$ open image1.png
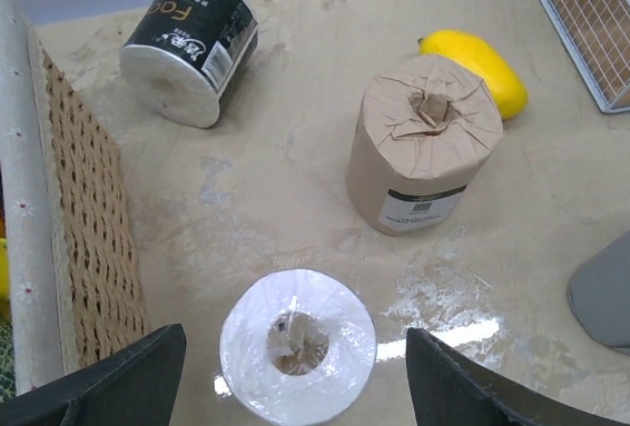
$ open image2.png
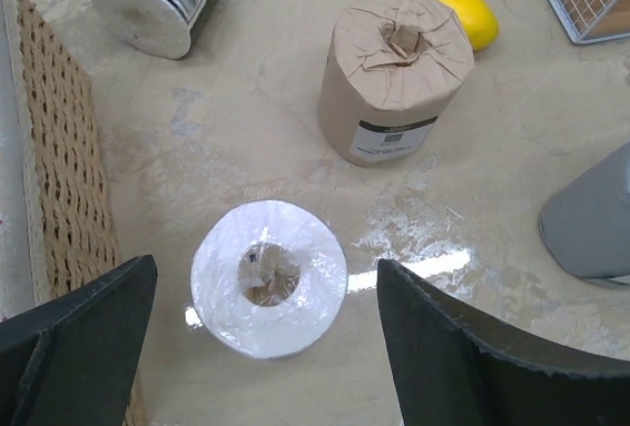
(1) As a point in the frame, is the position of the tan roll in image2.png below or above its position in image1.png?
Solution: above
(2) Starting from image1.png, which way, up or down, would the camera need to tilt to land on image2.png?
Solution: down
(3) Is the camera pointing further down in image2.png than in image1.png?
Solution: yes
